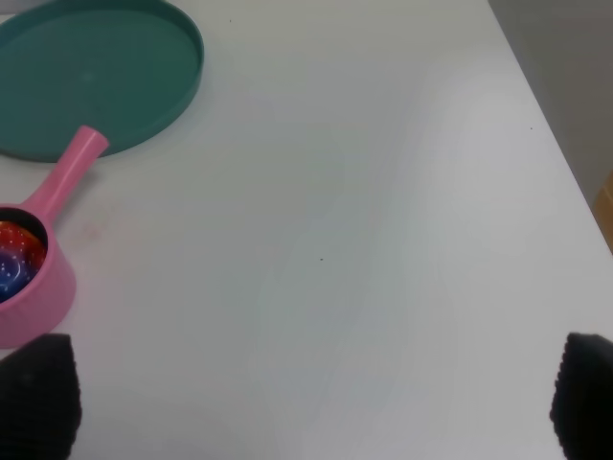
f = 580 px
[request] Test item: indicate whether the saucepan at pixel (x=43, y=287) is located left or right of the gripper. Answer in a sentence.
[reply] I'm going with left.
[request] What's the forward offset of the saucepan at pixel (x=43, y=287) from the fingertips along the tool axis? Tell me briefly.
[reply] Approximately 0.22 metres.
